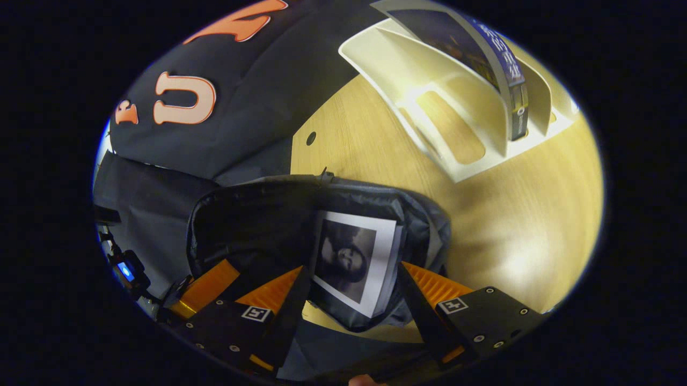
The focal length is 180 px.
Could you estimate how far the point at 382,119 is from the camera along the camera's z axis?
0.312 metres

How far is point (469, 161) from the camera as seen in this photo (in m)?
0.179

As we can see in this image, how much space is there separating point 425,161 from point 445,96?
149 millimetres

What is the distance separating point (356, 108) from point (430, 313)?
1.528 feet

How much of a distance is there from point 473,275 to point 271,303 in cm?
22.0

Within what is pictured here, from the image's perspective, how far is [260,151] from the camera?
688mm

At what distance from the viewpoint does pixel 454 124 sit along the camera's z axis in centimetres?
19.8

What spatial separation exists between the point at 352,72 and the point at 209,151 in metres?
0.675

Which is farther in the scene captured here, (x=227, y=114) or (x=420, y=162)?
(x=227, y=114)

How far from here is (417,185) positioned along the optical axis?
23.7 centimetres

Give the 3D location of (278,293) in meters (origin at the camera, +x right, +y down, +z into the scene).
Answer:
(-0.048, 0.078, 0.099)

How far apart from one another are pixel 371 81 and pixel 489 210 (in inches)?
8.52

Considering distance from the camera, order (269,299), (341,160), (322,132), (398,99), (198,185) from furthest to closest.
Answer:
(198,185), (322,132), (341,160), (398,99), (269,299)

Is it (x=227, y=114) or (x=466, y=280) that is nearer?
(x=466, y=280)

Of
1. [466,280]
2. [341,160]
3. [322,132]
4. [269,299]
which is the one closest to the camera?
[269,299]

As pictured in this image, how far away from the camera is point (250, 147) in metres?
0.638

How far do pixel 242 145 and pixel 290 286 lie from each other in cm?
71.8

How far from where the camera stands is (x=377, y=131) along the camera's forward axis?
0.318 m

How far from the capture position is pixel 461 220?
0.589 feet

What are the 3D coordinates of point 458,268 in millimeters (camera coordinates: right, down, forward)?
(144, 102, 165)

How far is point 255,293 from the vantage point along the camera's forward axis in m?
0.092

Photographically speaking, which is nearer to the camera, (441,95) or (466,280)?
(466,280)

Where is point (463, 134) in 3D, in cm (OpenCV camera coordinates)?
(16.9, -10.3, 18.6)
